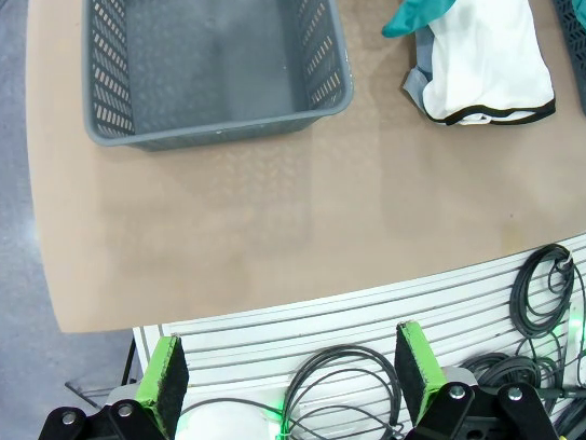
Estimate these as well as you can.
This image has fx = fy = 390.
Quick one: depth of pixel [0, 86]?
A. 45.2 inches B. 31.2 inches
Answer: A. 45.2 inches
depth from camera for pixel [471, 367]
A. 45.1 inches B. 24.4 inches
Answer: B. 24.4 inches
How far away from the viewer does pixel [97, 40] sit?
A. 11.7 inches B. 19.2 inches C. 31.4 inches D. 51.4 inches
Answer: A. 11.7 inches
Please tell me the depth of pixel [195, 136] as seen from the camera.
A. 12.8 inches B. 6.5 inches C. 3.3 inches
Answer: A. 12.8 inches
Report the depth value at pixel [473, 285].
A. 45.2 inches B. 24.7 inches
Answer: B. 24.7 inches
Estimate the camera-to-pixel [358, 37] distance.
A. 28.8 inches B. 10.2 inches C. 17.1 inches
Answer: C. 17.1 inches
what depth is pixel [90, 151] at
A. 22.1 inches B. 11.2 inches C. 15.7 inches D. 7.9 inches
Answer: C. 15.7 inches
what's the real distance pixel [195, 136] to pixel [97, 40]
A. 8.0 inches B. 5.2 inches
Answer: B. 5.2 inches
